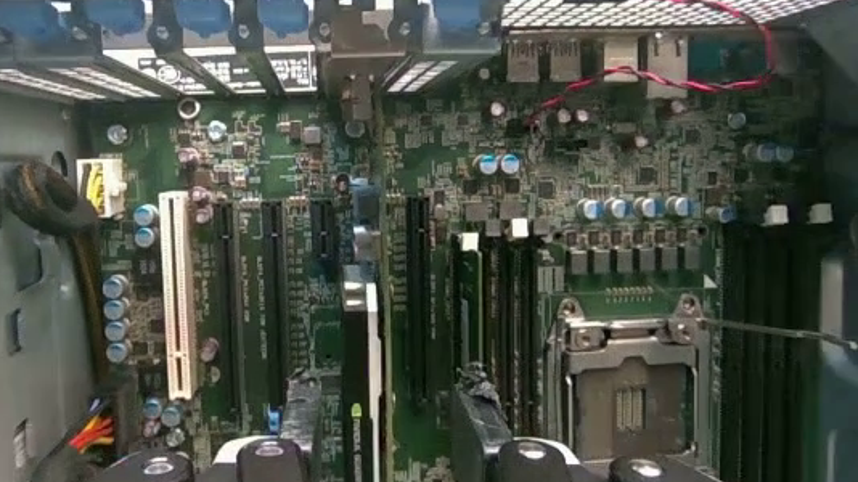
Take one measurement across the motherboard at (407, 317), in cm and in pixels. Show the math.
Real size ≈ 27.2 cm
Endpoints: (114, 362), (725, 270)
Size in the image = sqrt((725 - 114)^2 + (362 - 270)^2) = 618 px
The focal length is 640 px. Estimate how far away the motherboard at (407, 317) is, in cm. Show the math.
Depth = focal length * real size / size in the image = 640 * 27.2 / 618 = 28.2 cm
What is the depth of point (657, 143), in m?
0.28
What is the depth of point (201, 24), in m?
0.15
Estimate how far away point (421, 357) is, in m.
0.28
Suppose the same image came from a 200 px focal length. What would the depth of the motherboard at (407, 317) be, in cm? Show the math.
Depth = focal length * real size / size in the image = 200 * 27.2 / 618 = 8.8 cm
